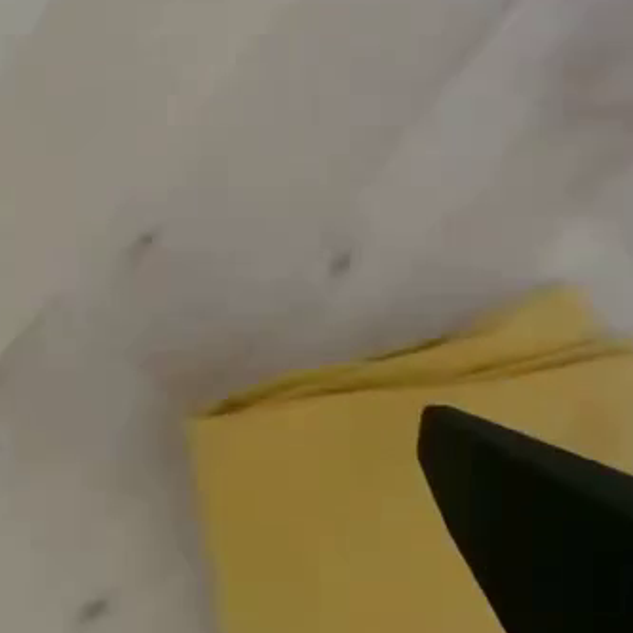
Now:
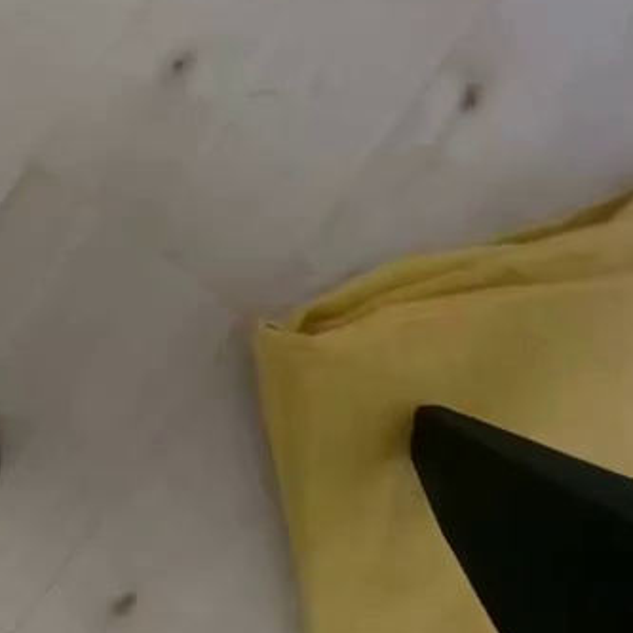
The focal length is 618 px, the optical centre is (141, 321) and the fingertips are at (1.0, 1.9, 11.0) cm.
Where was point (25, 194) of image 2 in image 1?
[34, 329]
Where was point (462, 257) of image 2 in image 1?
[335, 367]
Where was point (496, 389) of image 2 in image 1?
[355, 460]
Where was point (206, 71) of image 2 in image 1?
[164, 243]
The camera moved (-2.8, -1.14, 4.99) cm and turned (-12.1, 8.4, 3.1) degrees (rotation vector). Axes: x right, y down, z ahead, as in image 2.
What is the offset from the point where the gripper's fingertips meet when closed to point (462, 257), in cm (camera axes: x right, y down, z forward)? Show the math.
In image 1: (335, 367)
Lens distortion: small
Without the rotation = (335, 367) rotated by (12.1, -8.4, -3.1) degrees = (239, 228)
Parallax in x = 239 - 462 = -223 px
Pixels from centre = 239 - 141 = 98 px
Depth = (focal length * move right - pixels from centre * move ahead) / parallax = (618 * (-2.8) - 98 * 4.99) / (-223) = (-1730.4 - 489.02) / (-223) = -2219.42 / (-223) = 10.0 cm
Right of the camera = (x - centre x) * depth / focal length = (462 - 141) * 10.0 / 618 = 5.2 cm
Down from the camera = (y - centre y) * depth / focal length = (257 - 321) * 10.0 / 618 = -1.0 cm
Offset = (right, down, depth) - fingertips = (5.2, -1.0, 10.0) - (1.0, 1.9, 11.0) = (4.2, -2.9, -1.0) cm
Between the fingers? no
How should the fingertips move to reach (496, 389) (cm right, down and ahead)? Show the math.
In image 1: (355, 460)
Lens distortion: small
Without the rotation = (355, 460) rotated by (12.1, -8.4, -3.1) degrees = (257, 316)
Parallax in x = 257 - 496 = -239 px
Pixels from centre = 257 - 141 = 116 px
Depth = (focal length * move right - pixels from centre * move ahead) / parallax = (618 * (-2.8) - 116 * 4.99) / (-239) = (-1730.4 - 578.84) / (-239) = -2309.24 / (-239) = 9.7 cm
Right of the camera = (x - centre x) * depth / focal length = (496 - 141) * 9.7 / 618 = 5.6 cm
Down from the camera = (y - centre y) * depth / focal length = (389 - 321) * 9.7 / 618 = 1.1 cm
Offset = (right, down, depth) - fingertips = (5.6, 1.1, 9.7) - (1.0, 1.9, 11.0) = (4.6, -0.8, -1.3) cm
Between the fingers? maybe
